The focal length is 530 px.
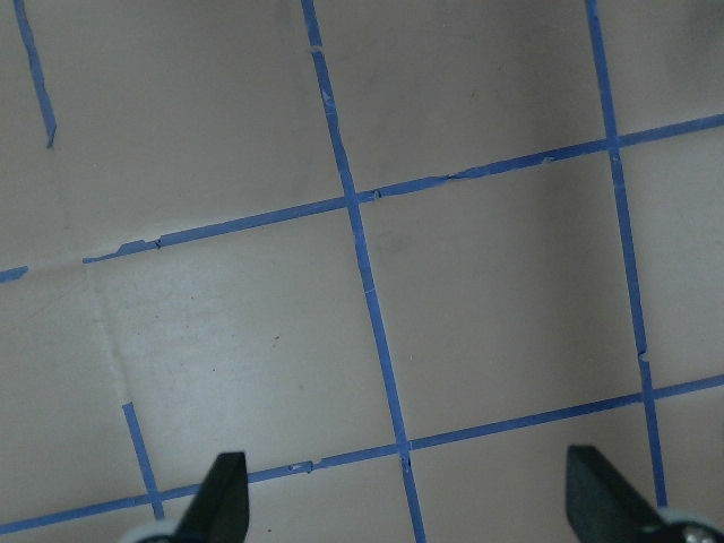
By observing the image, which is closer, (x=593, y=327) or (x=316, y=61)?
(x=316, y=61)

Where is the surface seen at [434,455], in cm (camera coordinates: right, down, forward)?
(6.9, 17.6, 50.8)

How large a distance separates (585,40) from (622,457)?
1.277 ft

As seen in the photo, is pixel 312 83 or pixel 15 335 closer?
pixel 312 83

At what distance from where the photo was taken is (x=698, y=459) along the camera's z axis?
1.676 feet

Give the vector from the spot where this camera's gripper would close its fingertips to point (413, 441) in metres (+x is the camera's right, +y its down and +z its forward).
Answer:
(0.036, 0.104, 0.344)

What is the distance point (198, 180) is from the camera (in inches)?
18.35

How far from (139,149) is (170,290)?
0.127 metres

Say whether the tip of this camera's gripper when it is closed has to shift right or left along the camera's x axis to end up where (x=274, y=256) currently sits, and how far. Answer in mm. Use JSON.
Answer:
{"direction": "left", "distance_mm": 93}

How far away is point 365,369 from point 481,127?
243 mm

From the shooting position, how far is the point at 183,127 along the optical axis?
0.459 meters

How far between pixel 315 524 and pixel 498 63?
0.463 meters

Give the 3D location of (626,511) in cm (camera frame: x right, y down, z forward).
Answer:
(5.6, 5.1, 11.2)

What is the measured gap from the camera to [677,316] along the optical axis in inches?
19.26

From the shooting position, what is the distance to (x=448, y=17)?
0.446 meters

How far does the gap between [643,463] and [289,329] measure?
1.205 ft

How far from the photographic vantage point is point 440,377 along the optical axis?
1.627 ft

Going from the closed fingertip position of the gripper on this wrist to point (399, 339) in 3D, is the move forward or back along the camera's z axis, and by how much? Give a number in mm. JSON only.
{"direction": "forward", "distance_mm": 330}

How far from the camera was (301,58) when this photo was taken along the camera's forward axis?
1.477ft

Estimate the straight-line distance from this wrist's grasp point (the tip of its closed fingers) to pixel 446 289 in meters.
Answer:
0.332

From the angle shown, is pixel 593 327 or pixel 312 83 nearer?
pixel 312 83

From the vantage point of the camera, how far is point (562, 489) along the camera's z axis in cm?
51.5

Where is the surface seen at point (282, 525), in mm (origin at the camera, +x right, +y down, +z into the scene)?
(-80, 248, 516)

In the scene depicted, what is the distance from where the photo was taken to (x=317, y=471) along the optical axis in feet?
1.669

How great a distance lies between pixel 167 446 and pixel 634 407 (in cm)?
44.7
